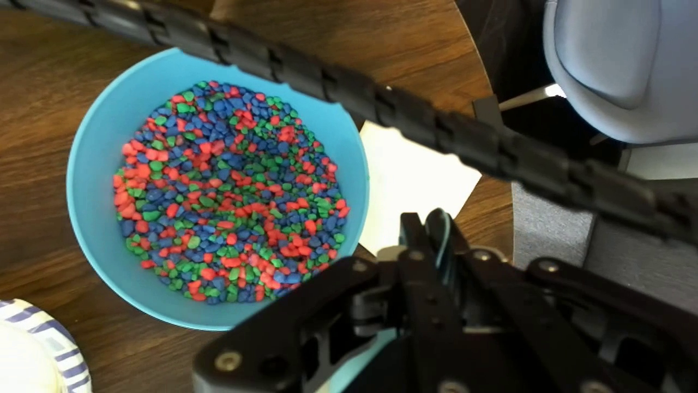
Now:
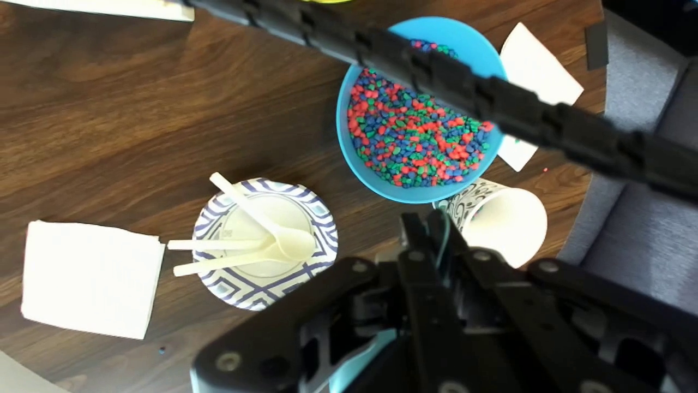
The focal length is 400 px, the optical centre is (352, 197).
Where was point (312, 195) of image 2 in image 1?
[42, 319]
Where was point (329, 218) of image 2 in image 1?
[73, 360]
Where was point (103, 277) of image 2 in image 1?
out of view
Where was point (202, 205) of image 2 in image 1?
out of view
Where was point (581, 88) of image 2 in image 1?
[478, 173]
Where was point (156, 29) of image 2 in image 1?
out of view
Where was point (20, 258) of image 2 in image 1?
out of view
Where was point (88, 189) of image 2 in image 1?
out of view
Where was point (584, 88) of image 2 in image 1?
[482, 173]
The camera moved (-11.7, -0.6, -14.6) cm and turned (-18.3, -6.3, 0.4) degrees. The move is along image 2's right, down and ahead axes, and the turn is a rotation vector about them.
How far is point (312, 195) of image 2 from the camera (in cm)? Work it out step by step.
In image 1: (42, 319)
Lens distortion: small
Without the rotation = (42, 319) rotated by (18.3, 6.3, -0.4) degrees = (118, 185)
Shift in x = 118 - 312 = -194 px
Pixels from centre = 118 - 352 = -234 px
Depth = (focal length * move right - pixels from centre * move ahead) / shift = (400 * (-11.7) - (-234) * (-14.6)) / (-194) = (-4680 - 3416.4) / (-194) = -8096.4 / (-194) = 41.7 cm
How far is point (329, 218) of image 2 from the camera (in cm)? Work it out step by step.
In image 1: (73, 360)
Lens distortion: small
Without the rotation = (73, 360) rotated by (18.3, 6.3, -0.4) degrees = (151, 220)
Shift in x = 151 - 329 = -178 px
Pixels from centre = 151 - 352 = -201 px
Depth = (focal length * move right - pixels from centre * move ahead) / shift = (400 * (-11.7) - (-201) * (-14.6)) / (-178) = (-4680 - 2934.6) / (-178) = -7614.6 / (-178) = 42.8 cm
